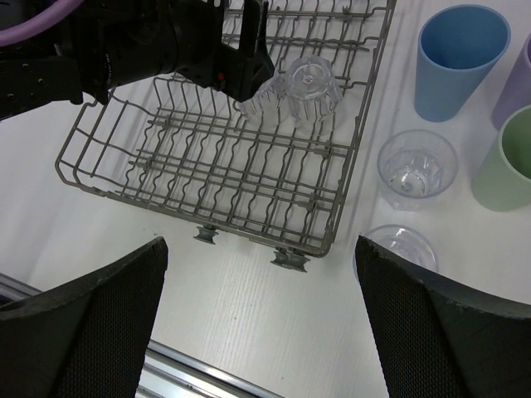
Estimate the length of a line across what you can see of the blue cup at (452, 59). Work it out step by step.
True span ≈ 8.6 cm
Edge pixels: (420, 34), (481, 82)
Span in pixels = √((481 - 420)² + (82 - 34)²) = 78 px
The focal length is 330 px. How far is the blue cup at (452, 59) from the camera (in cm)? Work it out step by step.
Distance from the camera = focal length · true span / span in pixels = 330 · 8.6 / 78 = 36.4 cm
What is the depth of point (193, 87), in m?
0.588
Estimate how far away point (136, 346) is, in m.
0.112
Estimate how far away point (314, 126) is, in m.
0.472
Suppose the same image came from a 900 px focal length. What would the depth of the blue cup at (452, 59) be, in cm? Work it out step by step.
Distance from the camera = focal length · true span / span in pixels = 900 · 8.6 / 78 = 99.2 cm
